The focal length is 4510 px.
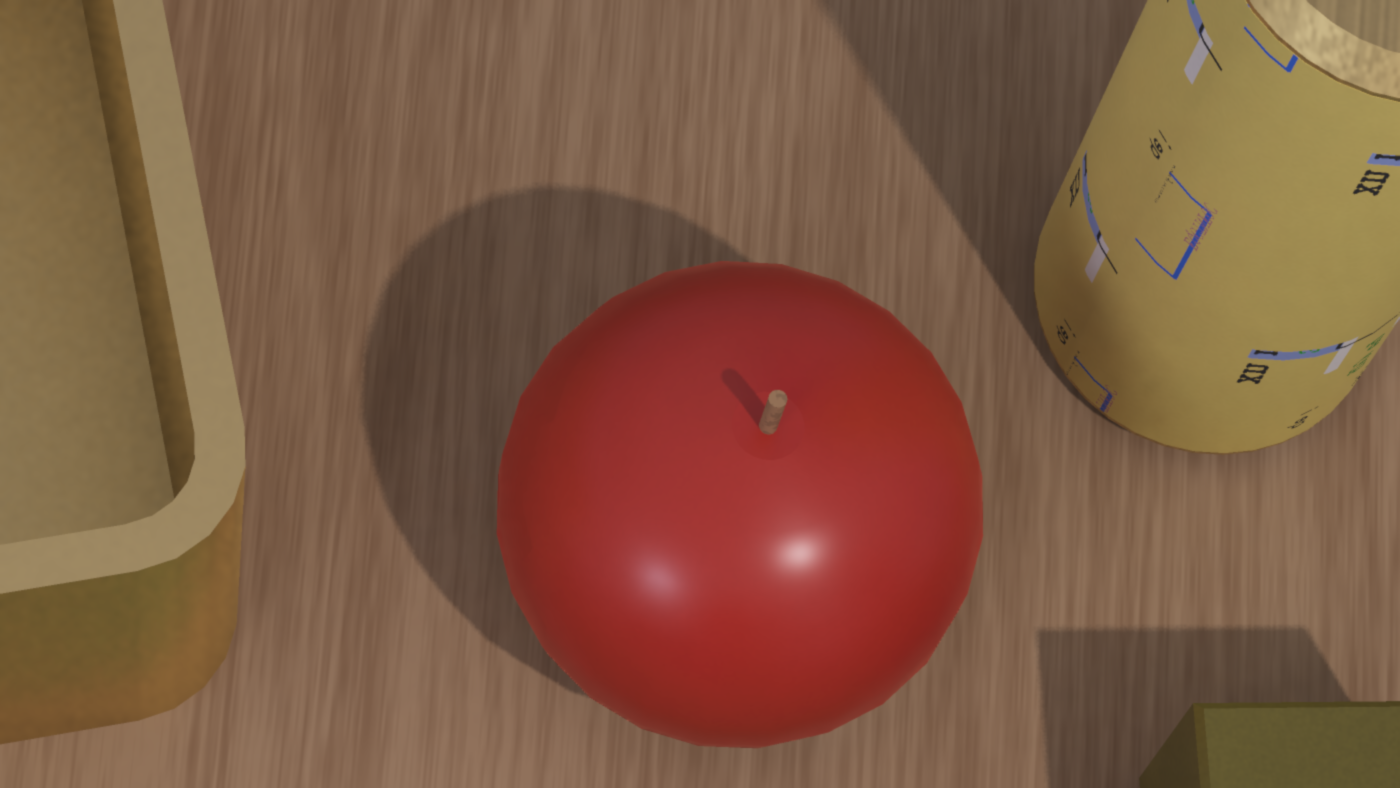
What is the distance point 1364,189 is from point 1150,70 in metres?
0.036

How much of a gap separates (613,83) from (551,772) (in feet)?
0.362

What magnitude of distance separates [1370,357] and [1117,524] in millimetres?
45

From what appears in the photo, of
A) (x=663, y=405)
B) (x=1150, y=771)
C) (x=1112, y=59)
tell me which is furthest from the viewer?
(x=1112, y=59)

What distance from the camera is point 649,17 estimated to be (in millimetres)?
697

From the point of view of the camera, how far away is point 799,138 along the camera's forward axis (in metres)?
0.693

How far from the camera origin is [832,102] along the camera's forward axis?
696 mm

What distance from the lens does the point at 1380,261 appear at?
24.01 inches

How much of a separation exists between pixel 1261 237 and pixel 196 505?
0.480ft

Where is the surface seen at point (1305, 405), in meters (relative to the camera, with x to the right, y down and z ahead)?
(0.089, 0.002, 0.664)

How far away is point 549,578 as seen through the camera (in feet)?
2.023

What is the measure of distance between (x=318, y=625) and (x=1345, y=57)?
183 mm

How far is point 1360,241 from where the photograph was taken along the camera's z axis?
0.601 m

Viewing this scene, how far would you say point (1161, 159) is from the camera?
610mm

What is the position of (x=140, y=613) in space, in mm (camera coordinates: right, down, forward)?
(-75, 29, 603)

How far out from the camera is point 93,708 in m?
0.638

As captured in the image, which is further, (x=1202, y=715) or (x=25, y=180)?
(x=25, y=180)

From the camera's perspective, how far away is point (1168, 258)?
62.6 cm

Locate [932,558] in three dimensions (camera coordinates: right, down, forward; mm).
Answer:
(32, 22, 615)

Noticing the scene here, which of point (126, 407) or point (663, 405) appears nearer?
point (663, 405)

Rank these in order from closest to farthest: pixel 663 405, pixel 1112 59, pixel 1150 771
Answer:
pixel 663 405 → pixel 1150 771 → pixel 1112 59

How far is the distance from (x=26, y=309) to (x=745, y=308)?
4.56 inches
